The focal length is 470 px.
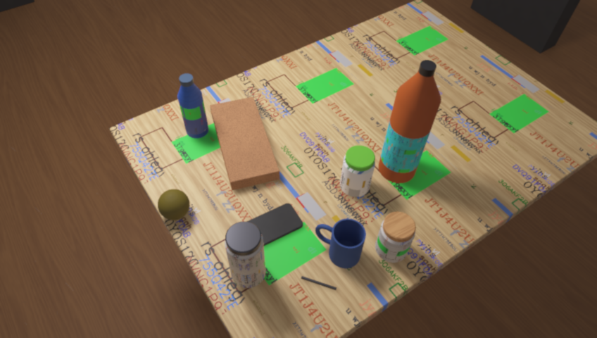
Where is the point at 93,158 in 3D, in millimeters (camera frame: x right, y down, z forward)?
(-856, -43, 1953)

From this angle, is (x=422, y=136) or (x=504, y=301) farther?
(x=504, y=301)

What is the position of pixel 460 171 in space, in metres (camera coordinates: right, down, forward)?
(0.383, 0.006, 1.106)

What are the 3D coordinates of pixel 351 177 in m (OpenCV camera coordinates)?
(0.114, 0.019, 0.998)

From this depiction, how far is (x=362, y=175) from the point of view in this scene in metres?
0.985

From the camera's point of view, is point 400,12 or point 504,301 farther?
point 504,301

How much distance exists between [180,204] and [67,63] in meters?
1.731

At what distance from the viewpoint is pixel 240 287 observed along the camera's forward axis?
3.008ft

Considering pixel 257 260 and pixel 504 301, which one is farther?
pixel 504 301

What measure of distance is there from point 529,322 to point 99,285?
146.8 centimetres

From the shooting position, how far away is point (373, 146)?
1.148m

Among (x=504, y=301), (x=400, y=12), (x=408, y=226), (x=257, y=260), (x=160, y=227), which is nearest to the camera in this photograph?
(x=257, y=260)

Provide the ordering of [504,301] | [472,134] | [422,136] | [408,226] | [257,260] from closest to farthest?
1. [257,260]
2. [408,226]
3. [422,136]
4. [472,134]
5. [504,301]

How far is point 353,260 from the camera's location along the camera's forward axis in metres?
0.925

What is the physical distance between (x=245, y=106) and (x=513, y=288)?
1156 millimetres

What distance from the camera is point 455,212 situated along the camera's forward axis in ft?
3.396

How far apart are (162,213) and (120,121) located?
4.154 ft

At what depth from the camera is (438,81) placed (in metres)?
1.300

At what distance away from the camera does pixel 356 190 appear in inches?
40.45

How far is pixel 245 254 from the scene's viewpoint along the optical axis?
80.6 centimetres

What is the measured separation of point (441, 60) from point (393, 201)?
1.749 ft

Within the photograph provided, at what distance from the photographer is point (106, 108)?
2132 mm

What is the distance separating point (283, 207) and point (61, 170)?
4.250ft
